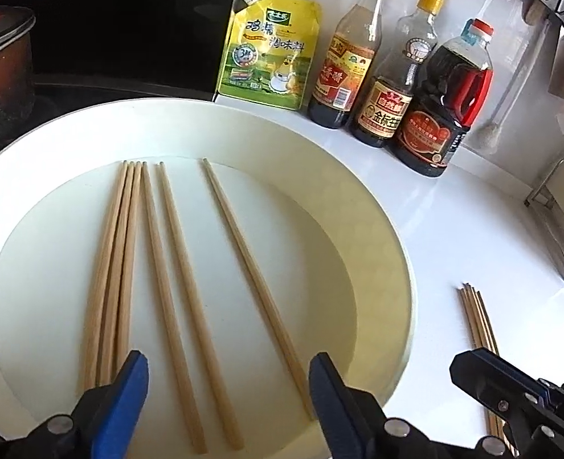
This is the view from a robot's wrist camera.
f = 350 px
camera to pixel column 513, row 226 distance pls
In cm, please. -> Pixel column 513, row 226 sits about 52.8 cm away.
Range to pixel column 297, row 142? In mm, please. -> Pixel column 297, row 142 sits about 293 mm away.
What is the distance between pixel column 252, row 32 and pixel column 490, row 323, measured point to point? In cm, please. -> Roughly 48.6 cm in a straight line.
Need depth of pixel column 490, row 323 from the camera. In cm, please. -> I'd estimate 33.4 cm.
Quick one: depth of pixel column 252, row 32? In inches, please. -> It's 17.8 in away.
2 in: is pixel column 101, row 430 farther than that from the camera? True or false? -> True
